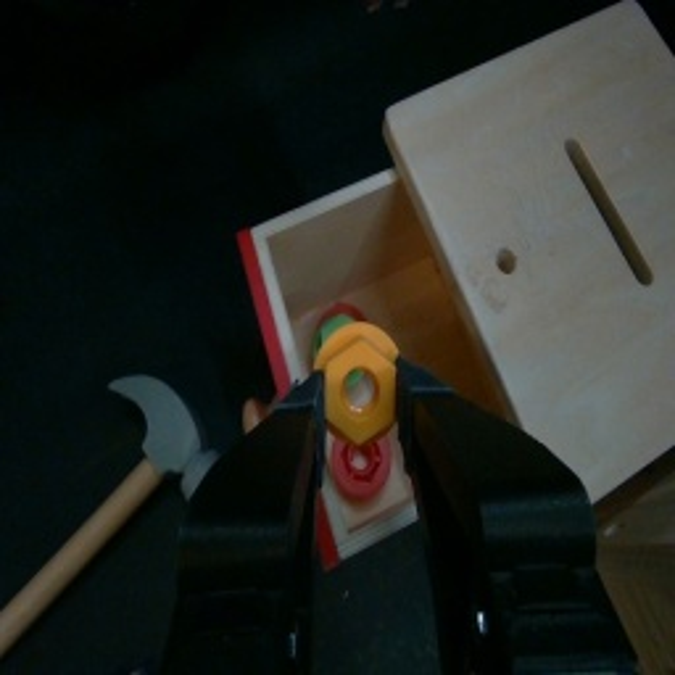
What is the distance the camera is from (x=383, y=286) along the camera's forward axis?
27.3 cm

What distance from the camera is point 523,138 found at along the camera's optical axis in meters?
0.191

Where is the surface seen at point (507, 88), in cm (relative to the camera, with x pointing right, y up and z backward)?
(8.1, 8.9, -19.7)

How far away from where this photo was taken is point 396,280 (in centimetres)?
27.4

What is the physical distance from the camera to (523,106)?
0.195 m

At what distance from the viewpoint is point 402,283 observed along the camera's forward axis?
27.4 cm

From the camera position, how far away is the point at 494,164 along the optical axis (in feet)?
0.616

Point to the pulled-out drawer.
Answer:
(299, 267)

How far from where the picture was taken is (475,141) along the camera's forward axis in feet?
0.624

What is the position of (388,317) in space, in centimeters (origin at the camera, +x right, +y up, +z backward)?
(3.2, 0.9, -26.8)

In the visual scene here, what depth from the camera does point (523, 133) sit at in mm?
192
